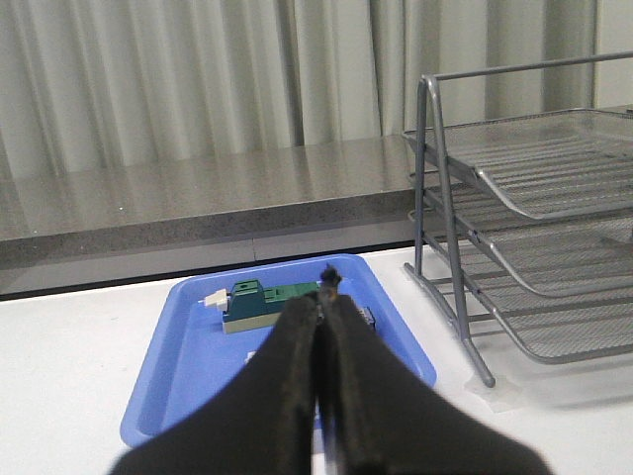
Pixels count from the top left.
depth at the blue tray at <169, 397>: 1.5 feet
the point at <533, 156> depth (from camera): 1.9 feet
the blue tray at <169, 397> / the point at <467, 95> distance: 3.9 feet
the point at <551, 83> → the point at <340, 109> length: 2.0 feet
